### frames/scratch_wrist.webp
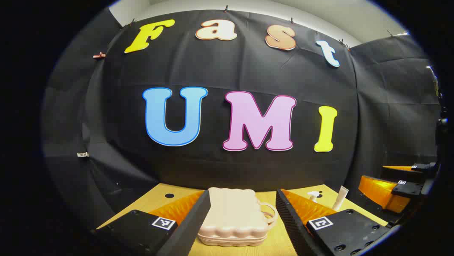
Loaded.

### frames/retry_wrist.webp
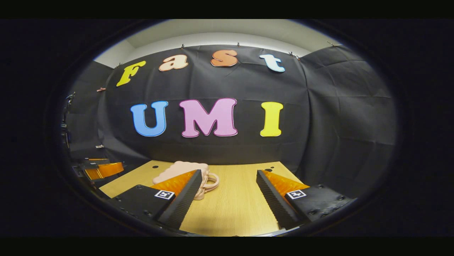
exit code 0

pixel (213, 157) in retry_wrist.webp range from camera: 80.6 cm
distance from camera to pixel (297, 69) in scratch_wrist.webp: 66.6 cm
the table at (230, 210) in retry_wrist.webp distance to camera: 38.2 cm
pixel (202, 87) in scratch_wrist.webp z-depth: 64.7 cm
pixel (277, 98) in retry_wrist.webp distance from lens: 75.3 cm
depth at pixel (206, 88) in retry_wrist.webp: 70.1 cm
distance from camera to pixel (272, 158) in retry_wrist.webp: 84.2 cm
